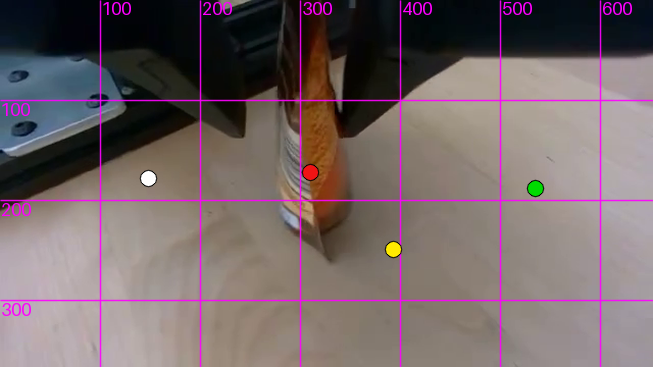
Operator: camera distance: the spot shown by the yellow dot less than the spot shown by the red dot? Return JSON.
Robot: {"result": false}
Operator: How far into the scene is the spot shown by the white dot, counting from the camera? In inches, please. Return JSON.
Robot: {"result_in": 5.8}
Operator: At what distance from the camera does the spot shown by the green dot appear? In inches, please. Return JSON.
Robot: {"result_in": 5.1}
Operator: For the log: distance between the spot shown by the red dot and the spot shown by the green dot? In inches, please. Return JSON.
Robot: {"result_in": 3.7}
